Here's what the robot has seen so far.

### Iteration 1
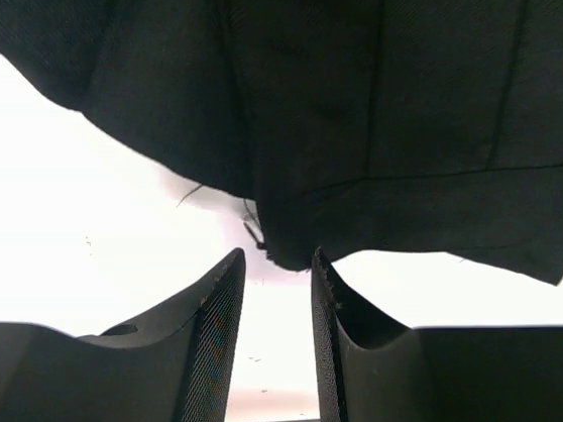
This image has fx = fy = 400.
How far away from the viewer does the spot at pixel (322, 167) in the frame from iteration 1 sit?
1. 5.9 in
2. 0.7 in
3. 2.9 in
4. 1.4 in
1.

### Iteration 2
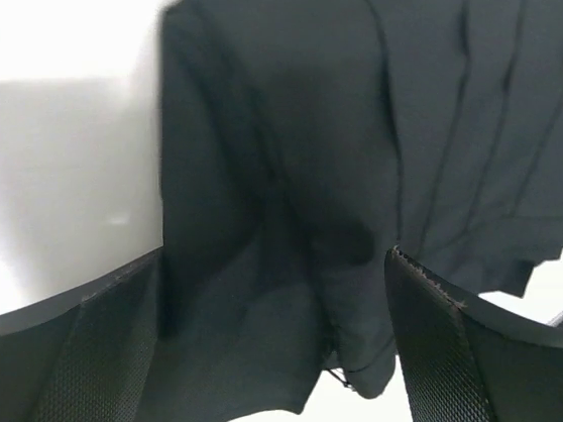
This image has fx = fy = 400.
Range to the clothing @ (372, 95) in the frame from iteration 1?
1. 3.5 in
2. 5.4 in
2.
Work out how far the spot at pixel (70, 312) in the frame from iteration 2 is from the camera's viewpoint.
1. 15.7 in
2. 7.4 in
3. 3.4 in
3.
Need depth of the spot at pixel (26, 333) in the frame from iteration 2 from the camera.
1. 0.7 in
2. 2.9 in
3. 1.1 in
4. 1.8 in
2.
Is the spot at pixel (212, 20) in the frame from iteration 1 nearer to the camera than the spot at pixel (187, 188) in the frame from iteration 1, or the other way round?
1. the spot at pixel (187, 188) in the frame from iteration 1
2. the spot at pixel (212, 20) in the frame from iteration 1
2.
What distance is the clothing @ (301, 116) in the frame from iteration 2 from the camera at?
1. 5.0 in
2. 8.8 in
1.
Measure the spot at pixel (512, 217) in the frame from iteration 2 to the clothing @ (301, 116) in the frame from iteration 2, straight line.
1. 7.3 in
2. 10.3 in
1.
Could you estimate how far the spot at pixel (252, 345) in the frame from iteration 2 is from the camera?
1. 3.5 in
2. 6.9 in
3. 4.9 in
2.
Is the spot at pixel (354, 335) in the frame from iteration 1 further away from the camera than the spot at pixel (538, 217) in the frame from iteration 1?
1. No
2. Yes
1.
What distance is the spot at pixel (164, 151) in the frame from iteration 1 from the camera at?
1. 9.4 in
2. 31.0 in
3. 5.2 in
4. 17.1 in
3.
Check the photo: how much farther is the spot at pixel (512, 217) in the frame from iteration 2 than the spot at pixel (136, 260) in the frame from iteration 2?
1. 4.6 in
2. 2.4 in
1.
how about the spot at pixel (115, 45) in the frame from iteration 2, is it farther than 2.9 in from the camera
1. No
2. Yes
2.
